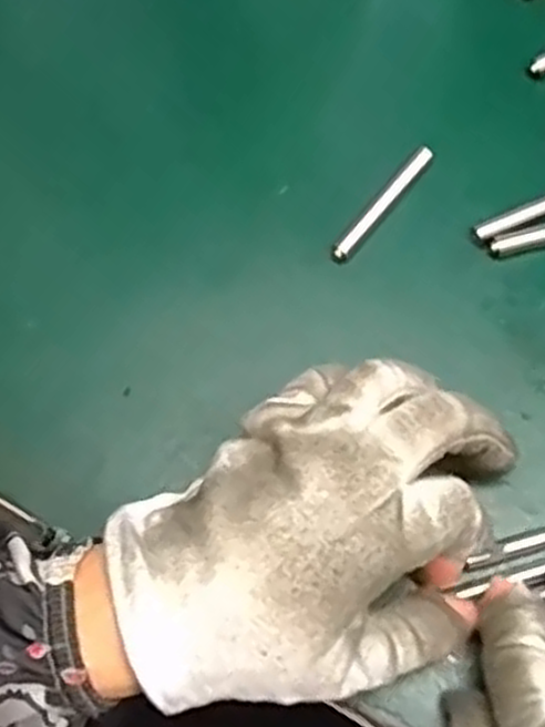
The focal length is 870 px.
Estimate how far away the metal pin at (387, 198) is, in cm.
34.7
